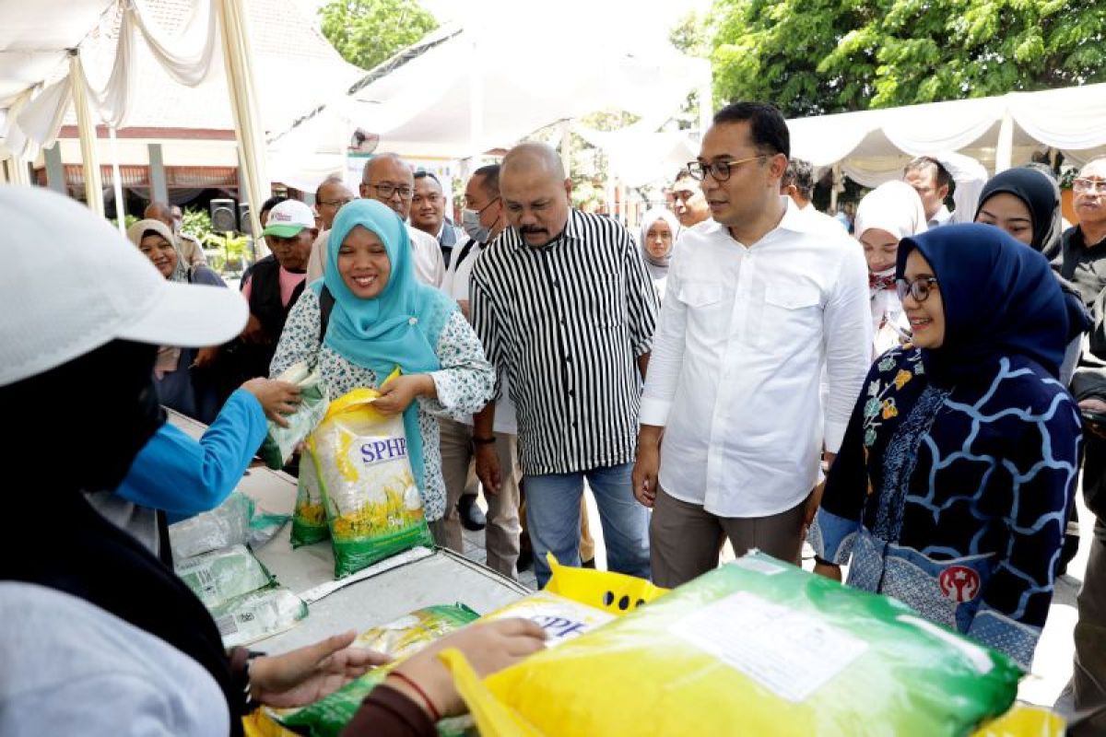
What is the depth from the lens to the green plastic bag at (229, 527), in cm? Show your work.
Edges: (170, 541), (289, 514)
Physical span across the line of sight ≈ 29.6 cm
Apparent span = √((289 - 170)² + (541 - 514)²) = 122 px
Focal length ≈ 760 px
Depth = focal length × physical span / apparent span = 760 × 29.6 / 122 = 184.4 cm
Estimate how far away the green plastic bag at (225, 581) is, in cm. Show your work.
Edges: (175, 568), (274, 583)
Physical span across the line of sight ≈ 22.5 cm
Apparent span = √((274 - 175)² + (583 - 568)²) = 100 px
Depth = focal length × physical span / apparent span = 760 × 22.5 / 100 = 171.0 cm
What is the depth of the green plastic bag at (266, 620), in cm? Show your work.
Edges: (221, 637), (305, 602)
Physical span across the line of sight ≈ 19.5 cm
Apparent span = √((305 - 221)² + (637 - 602)²) = 91 px
Depth = focal length × physical span / apparent span = 760 × 19.5 / 91 = 162.9 cm
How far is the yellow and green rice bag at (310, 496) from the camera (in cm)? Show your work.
Edges: (304, 445), (317, 543)
Physical span across the line of sight ≈ 25.8 cm
Apparent span = √((317 - 304)² + (543 - 445)²) = 99 px
Depth = focal length × physical span / apparent span = 760 × 25.8 / 99 = 198.1 cm
